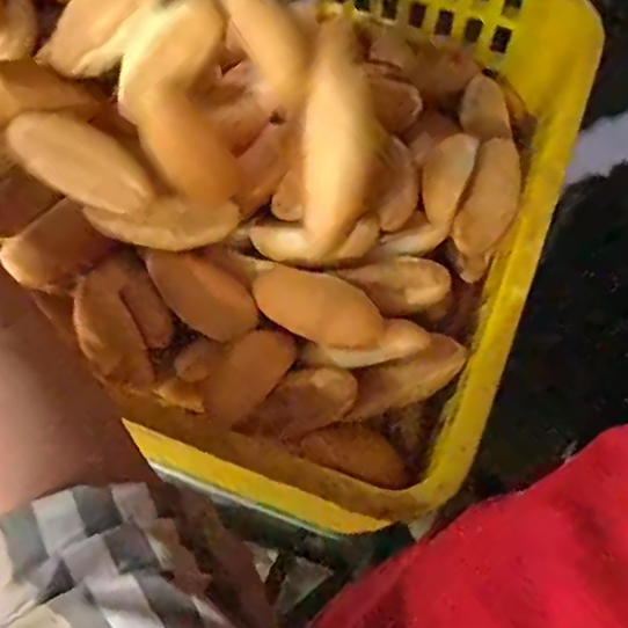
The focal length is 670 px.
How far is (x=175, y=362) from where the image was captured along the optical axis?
17.92 inches

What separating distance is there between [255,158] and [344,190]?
213mm

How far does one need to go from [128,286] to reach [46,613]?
0.24 meters

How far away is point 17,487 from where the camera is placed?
0.30m

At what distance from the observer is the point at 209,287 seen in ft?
1.47

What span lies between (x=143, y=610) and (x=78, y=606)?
0.083 ft

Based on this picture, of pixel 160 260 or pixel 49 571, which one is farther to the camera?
pixel 160 260

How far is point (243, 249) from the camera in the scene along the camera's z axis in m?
0.49

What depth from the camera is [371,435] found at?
1.507 ft

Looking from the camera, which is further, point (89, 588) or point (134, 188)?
point (134, 188)

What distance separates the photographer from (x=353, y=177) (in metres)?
0.38

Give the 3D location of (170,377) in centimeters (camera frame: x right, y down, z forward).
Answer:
(-9.6, 4.2, 44.8)

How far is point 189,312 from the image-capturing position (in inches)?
17.70

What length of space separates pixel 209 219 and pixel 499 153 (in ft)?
0.74

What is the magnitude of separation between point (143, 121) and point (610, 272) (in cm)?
29.3

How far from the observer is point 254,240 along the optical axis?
0.48 metres

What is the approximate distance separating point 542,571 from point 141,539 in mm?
155

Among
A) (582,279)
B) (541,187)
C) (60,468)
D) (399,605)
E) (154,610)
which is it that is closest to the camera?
(154,610)

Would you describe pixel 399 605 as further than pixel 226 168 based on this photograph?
No

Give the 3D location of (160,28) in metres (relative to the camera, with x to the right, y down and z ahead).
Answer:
(-0.088, -0.164, 0.385)

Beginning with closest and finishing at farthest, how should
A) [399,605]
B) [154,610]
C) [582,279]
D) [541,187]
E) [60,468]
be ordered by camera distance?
[154,610] < [399,605] < [60,468] < [582,279] < [541,187]

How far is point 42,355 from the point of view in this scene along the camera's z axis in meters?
0.35

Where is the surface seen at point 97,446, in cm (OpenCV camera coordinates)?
(-10.9, 6.7, 33.9)
